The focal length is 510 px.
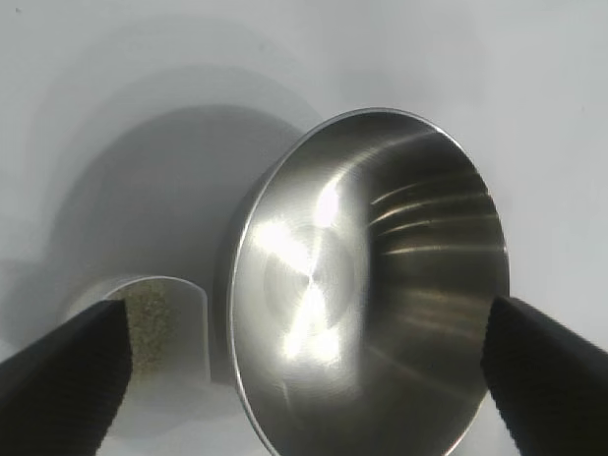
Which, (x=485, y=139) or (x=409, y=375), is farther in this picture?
(x=485, y=139)

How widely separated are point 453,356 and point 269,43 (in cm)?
25.1

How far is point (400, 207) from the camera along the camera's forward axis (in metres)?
0.358

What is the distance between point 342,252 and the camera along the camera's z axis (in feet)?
1.233

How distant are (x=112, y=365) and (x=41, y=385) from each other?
2.7 cm

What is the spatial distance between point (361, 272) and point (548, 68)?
325mm

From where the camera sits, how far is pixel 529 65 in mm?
507

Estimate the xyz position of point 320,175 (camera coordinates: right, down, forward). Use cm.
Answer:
(1.1, -3.6, 34.2)

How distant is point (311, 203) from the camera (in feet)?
1.171

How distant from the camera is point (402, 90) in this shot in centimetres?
42.0

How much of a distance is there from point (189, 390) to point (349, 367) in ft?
0.363

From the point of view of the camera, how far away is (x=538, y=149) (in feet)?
1.722

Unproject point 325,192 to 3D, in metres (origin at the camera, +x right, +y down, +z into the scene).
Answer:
(0.015, -0.025, 0.355)

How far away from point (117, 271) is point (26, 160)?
81 millimetres

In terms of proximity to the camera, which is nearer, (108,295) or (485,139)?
(108,295)

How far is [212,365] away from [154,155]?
14.2 centimetres

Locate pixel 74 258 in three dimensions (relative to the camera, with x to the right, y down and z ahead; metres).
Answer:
(-0.133, 0.018, 0.299)

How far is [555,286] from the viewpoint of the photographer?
547 millimetres

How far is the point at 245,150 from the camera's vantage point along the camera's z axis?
1.157 feet

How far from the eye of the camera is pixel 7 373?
88mm
